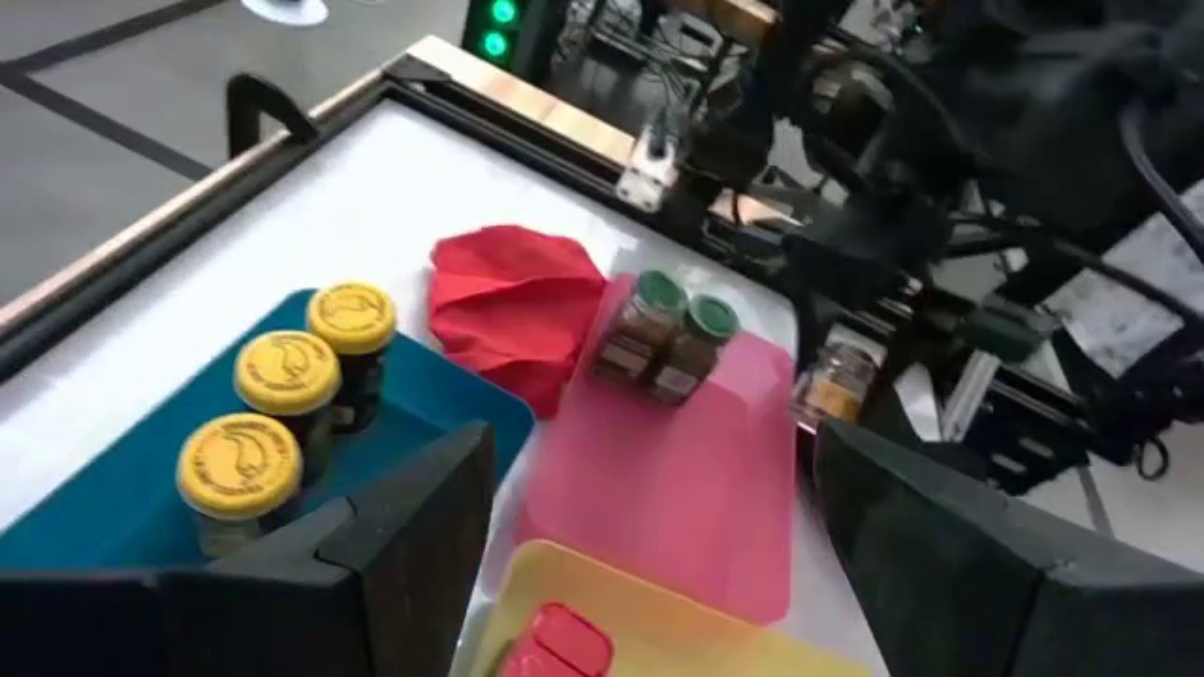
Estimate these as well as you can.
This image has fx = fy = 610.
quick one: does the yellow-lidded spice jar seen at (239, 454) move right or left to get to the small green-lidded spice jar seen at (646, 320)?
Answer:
right
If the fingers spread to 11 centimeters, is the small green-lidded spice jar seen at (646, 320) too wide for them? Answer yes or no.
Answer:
no
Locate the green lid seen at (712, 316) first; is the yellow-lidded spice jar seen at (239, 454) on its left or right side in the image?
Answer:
left
